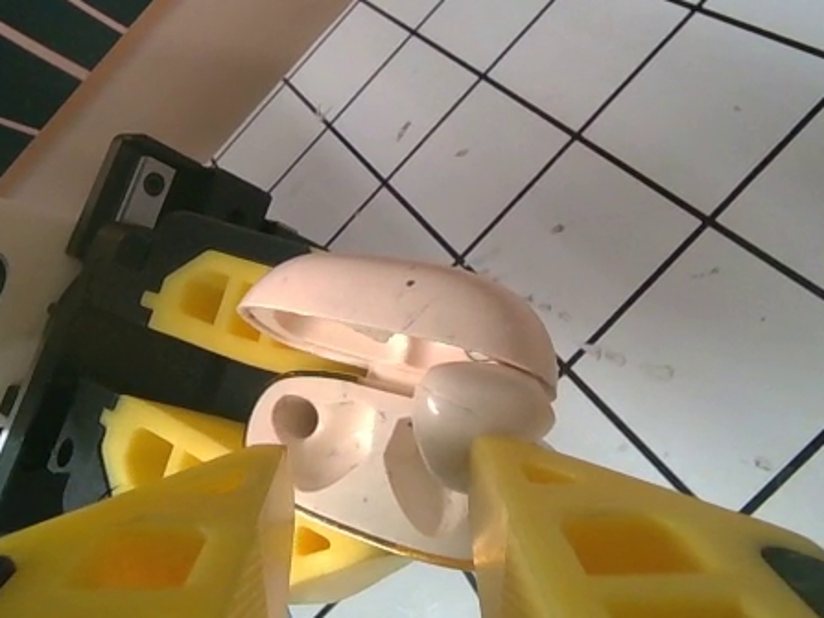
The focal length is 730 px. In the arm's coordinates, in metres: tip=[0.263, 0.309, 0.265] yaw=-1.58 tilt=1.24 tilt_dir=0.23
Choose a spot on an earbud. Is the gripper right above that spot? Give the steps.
Earbud: pixel (463, 399)
Where the gripper would land: (444, 510)
Error right in the image ≈ 0.013 m
Error up in the image ≈ 0.008 m
Image right, in the arm's axes = (cos(yaw), sin(yaw)) = (cos(-1.58), sin(-1.58)) = (-0.009, -1.000)
Image up, in the arm's axes = (-sin(yaw), cos(yaw)) = (1.000, -0.009)
Move = error right × image right + error up × image up = 0.013 × (-0.009, -1.000) + 0.008 × (1.000, -0.009) = (0.008, -0.013) m
New position = tip + move = (0.263, 0.309) + (0.008, -0.013) = (0.271, 0.296) m
Distance to move = √(0.008² + (-0.013)²) = 0.015 m
Lined up (within 0.02 m)? 0.015 < 0.02, so yes
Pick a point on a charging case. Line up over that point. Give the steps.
Charging case: pixel (393, 320)
Where the gripper would land: (444, 510)
Error right in the image ≈ 0.004 m
Error up in the image ≈ 0.022 m
Image right, in the arm's axes = (cos(yaw), sin(yaw)) = (cos(-1.58), sin(-1.58)) = (-0.009, -1.000)
Image up, in the arm's axes = (-sin(yaw), cos(yaw)) = (1.000, -0.009)
Move = error right × image right + error up × image up = 0.004 × (-0.009, -1.000) + 0.022 × (1.000, -0.009) = (0.022, -0.004) m
New position = tip + move = (0.263, 0.309) + (0.022, -0.004) = (0.285, 0.305) m
Distance to move = √(0.022² + (-0.004)²) = 0.022 m
Lined up to begin with (within 0.02 m)? 0.022 ≥ 0.02, so no
